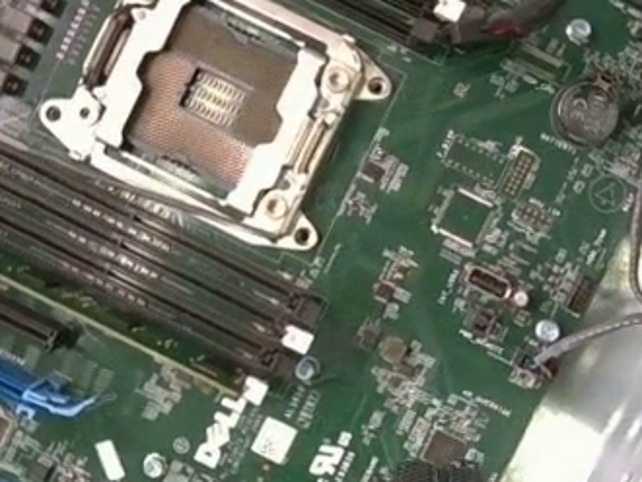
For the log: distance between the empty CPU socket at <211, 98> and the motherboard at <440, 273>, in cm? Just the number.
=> 9.7
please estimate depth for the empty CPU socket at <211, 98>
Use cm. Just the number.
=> 26.3
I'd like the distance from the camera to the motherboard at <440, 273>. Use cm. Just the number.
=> 25.6
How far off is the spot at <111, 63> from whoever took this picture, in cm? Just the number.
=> 26.4
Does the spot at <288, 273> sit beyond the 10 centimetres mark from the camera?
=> Yes
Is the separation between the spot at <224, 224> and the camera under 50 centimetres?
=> Yes
